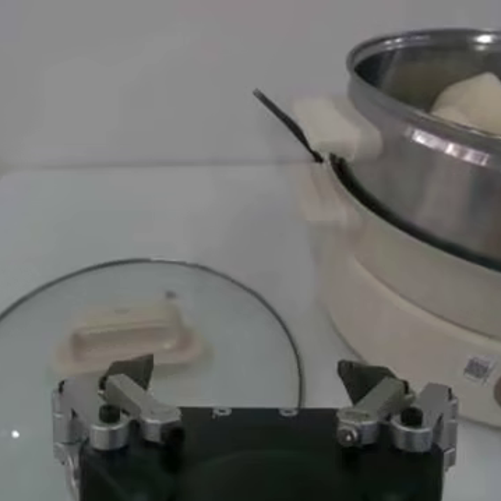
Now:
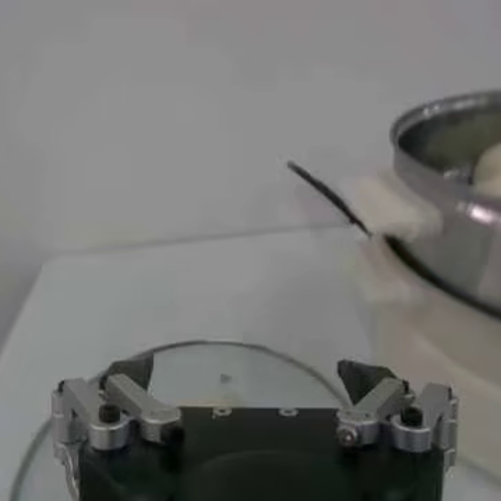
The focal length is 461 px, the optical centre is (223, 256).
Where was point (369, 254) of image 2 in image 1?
[316, 180]
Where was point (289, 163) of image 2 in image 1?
[254, 92]
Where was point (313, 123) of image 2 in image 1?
[280, 51]
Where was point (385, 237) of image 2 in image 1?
[334, 163]
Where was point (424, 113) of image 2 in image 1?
[386, 45]
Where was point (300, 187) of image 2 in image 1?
[262, 118]
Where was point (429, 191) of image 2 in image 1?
[377, 113]
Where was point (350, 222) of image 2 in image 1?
[309, 159]
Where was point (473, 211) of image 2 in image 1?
[418, 137]
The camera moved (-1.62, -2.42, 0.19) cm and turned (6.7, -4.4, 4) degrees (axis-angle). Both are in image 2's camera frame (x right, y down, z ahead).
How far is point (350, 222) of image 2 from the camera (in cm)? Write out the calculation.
Same point in image 1: (309, 159)
Lens distortion: small
With the camera's turn undone = (309, 159) rotated by (-6.7, 4.4, -4) degrees = (339, 206)
Shift in y = 206 - 222 = -16 px
Pixels from centre = 206 - 256 = -50 px
Depth = (focal length * move down - pixels from centre * move ahead) / shift = (461 * (-2.42) - (-50) * 0.19) / (-16) = (-1115.62 - (-9.5)) / (-16) = -1106.12 / (-16) = 69.1 cm
